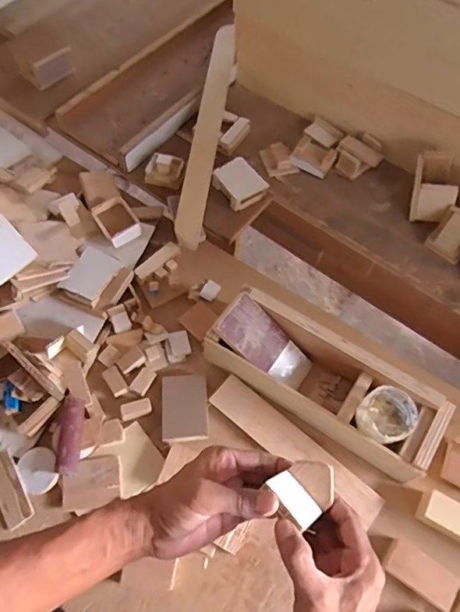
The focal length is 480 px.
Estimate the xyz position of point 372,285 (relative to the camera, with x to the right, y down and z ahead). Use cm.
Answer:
(26.8, -3.9, 90.8)

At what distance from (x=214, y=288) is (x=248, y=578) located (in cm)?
41.2

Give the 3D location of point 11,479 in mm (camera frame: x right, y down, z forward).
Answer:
(-280, 222, 617)

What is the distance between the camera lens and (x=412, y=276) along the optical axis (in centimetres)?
77.0

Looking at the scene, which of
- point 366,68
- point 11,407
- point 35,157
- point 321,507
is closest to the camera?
point 321,507

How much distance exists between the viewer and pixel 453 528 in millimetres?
589

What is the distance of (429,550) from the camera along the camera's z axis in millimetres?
593

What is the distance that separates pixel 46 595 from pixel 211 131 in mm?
721

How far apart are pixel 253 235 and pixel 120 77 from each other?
876 mm

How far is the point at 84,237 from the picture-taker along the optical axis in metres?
0.781

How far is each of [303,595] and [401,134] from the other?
70.8 centimetres

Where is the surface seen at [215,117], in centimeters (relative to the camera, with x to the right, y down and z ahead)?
(-2.6, -33.8, 86.2)

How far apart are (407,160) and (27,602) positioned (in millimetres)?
809

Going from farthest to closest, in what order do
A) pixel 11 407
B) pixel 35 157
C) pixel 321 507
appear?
pixel 35 157
pixel 11 407
pixel 321 507

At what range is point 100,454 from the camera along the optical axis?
637mm

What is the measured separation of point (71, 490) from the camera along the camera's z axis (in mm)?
609

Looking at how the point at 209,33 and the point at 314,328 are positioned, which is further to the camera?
the point at 209,33

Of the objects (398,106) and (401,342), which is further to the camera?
(401,342)

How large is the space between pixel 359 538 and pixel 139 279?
49.1 centimetres

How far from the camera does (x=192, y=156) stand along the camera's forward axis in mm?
816

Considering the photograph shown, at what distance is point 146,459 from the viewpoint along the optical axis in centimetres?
63.8

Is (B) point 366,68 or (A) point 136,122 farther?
(A) point 136,122

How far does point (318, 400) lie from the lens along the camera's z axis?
685mm
